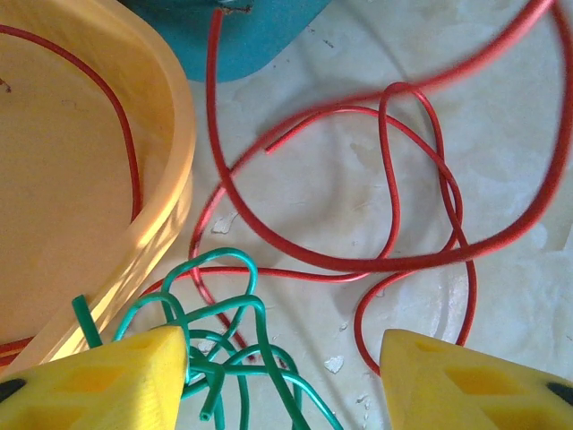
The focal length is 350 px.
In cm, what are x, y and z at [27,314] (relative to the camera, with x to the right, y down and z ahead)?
(-10.5, 4.0, 14.4)

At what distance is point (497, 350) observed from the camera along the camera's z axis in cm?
15.4

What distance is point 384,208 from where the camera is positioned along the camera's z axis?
168mm

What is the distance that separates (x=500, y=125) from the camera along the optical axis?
0.183 metres

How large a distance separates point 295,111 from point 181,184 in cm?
9.8

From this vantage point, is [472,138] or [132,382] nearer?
[132,382]

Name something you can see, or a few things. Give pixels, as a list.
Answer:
- green cable (223, 253)

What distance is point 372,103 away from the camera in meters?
0.182

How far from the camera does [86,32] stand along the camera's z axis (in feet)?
0.430

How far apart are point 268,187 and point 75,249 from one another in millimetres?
89

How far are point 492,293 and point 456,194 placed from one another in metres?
0.048

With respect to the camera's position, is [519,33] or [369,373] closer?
[369,373]

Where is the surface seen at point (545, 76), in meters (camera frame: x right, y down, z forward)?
(0.146, -0.078, 0.192)

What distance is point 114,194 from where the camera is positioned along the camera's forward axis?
6.24 inches

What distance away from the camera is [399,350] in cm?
8.1

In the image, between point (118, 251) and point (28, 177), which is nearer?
point (118, 251)

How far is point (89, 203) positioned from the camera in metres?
0.157

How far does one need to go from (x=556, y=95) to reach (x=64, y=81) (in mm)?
256
